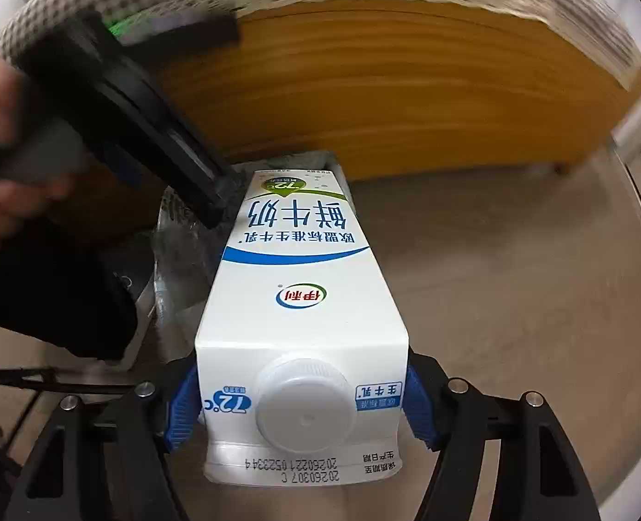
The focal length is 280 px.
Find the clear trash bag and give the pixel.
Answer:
(179, 247)

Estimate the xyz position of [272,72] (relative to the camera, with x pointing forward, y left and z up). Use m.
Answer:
(0.224, 0.043, 0.181)

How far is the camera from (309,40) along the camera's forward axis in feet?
0.66

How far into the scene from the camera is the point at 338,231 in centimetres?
14.9

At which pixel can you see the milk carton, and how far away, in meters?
(304,302), 0.104 meters

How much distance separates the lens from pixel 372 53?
0.732 feet

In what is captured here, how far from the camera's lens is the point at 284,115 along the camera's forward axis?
0.28m

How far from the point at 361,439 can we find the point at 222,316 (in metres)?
0.07

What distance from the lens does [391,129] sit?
0.34 metres

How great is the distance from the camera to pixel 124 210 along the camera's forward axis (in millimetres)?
382

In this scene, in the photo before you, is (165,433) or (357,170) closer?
(165,433)

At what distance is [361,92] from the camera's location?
0.896 ft

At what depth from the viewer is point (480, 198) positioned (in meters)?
0.50

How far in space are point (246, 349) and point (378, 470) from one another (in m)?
0.07

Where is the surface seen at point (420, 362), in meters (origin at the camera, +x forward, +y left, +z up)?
(0.091, -0.036, -0.036)

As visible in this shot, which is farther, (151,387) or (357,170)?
(357,170)

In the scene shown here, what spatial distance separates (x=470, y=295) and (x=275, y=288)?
0.43 metres

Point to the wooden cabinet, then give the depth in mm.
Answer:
(396, 90), 275 mm

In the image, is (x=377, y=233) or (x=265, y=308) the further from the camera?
(x=377, y=233)
